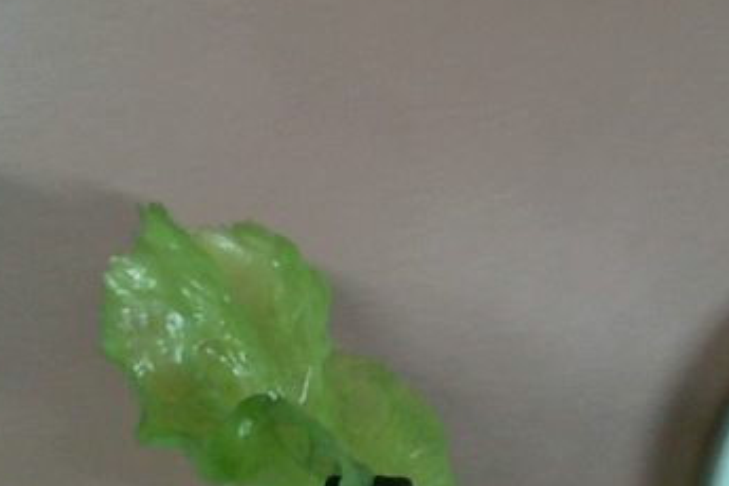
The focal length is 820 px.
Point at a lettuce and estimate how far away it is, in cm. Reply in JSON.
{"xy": [229, 362], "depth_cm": 16.8}
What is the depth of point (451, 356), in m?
0.303
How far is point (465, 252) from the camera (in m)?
0.302
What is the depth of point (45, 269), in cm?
26.0
